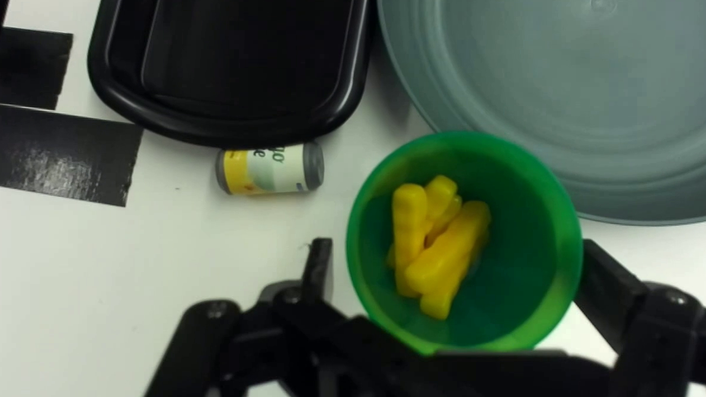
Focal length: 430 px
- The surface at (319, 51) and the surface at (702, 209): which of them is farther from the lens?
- the surface at (319, 51)
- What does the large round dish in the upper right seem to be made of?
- Plastic, by the look of it
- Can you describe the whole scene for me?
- A black gripper is around a green bowl with several yellow pieces inside, seen from above a white surface. A black tray and a large grey-green round dish sit toward the top, with a small can lying on its side nearby. There are also strips of black tape on the left.
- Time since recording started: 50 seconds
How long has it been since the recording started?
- 50 seconds
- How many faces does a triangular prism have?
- Five faces
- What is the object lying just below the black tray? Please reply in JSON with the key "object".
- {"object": "small can"}
